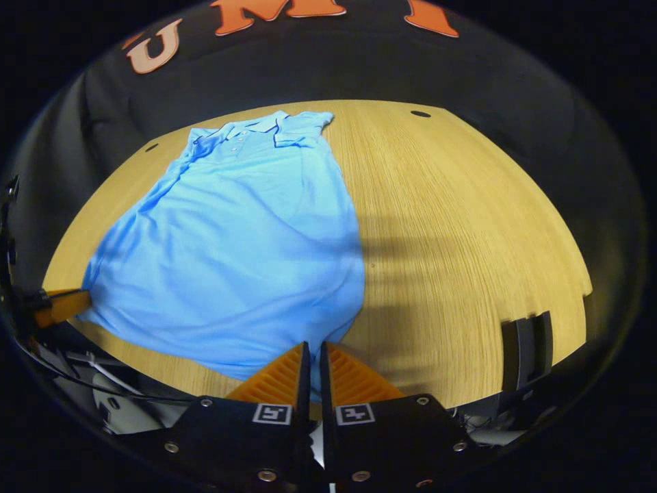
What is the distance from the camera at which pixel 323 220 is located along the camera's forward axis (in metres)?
0.200

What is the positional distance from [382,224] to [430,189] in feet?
0.303

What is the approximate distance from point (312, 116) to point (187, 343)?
0.465 meters

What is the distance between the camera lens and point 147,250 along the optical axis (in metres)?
0.187

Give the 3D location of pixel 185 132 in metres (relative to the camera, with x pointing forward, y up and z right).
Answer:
(0.480, 0.407, -0.431)

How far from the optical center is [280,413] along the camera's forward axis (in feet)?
0.187

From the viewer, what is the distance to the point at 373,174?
246mm

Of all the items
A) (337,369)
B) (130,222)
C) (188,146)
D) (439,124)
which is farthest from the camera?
(439,124)

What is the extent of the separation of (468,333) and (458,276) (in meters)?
0.054

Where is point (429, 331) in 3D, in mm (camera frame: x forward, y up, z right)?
(135, -68, 74)

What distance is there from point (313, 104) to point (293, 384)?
2.121ft

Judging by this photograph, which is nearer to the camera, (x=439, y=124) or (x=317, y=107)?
(x=439, y=124)

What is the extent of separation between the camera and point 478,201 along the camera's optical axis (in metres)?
0.214

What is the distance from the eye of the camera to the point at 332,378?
9.3 centimetres

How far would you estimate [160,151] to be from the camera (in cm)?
40.9

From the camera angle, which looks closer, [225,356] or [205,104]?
[225,356]

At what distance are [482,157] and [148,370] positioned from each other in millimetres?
554

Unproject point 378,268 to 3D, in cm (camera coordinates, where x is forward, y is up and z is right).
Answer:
(16.9, -2.0, 4.0)

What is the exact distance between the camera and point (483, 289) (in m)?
0.150

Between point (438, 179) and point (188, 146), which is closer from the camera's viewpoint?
point (438, 179)

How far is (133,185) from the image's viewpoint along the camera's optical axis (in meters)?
0.309

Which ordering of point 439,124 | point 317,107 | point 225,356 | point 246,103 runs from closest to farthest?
point 225,356 → point 439,124 → point 317,107 → point 246,103

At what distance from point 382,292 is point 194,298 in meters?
0.153
